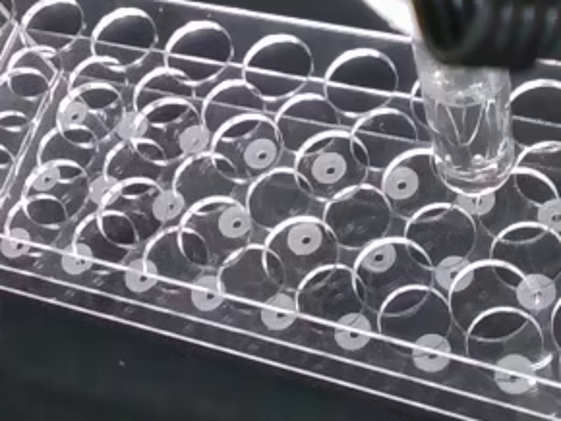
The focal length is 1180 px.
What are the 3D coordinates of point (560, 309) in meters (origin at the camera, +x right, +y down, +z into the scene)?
(0.074, 0.026, 0.316)

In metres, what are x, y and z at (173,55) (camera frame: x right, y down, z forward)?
(-0.032, -0.047, 0.352)

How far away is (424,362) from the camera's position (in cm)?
32.3

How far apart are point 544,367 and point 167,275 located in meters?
0.110

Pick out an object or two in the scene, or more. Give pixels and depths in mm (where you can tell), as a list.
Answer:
- rack (358, 240): 333 mm
- tube (461, 122)

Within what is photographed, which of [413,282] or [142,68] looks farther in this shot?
[142,68]

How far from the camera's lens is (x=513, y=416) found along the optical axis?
0.316m

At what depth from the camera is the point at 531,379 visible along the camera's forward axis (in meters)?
0.314

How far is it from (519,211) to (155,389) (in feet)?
0.378

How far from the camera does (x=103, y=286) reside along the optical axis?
13.98 inches

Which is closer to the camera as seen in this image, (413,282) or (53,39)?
(413,282)

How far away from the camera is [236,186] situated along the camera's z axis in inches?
13.63

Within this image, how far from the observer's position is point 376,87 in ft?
1.121

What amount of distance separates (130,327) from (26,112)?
0.240 ft

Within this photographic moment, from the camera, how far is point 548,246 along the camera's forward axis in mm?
320

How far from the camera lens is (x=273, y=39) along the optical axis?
346 millimetres

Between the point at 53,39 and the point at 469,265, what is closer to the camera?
the point at 469,265

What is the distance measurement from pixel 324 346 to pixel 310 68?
8.1 cm
